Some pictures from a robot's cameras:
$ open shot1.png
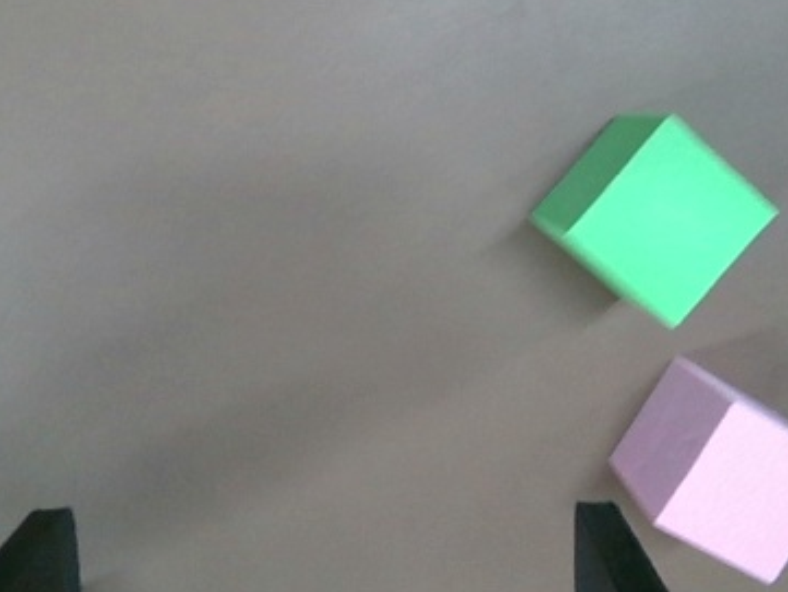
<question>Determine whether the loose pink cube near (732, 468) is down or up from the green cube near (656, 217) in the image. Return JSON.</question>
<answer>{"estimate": "down"}</answer>
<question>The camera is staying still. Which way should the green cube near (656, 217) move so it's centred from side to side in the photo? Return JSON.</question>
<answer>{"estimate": "left"}</answer>
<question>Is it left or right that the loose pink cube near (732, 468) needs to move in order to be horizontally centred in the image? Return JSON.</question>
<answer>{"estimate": "left"}</answer>
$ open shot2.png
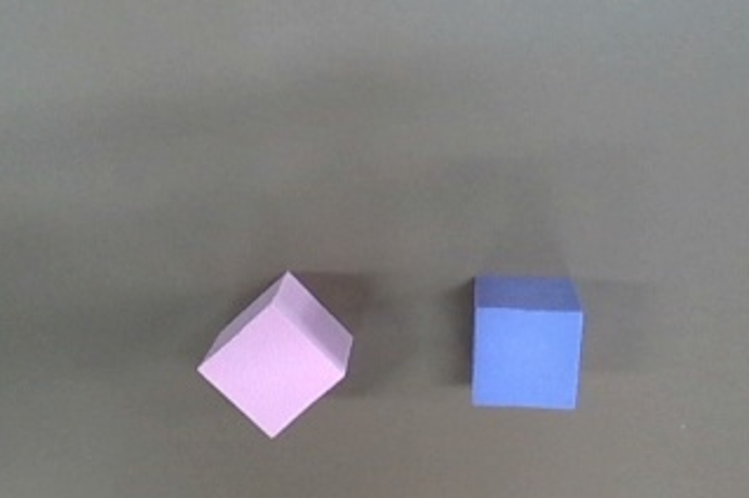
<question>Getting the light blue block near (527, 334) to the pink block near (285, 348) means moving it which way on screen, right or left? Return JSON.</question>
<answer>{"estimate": "left"}</answer>
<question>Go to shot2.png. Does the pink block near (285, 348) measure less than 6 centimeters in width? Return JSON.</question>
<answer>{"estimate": false}</answer>
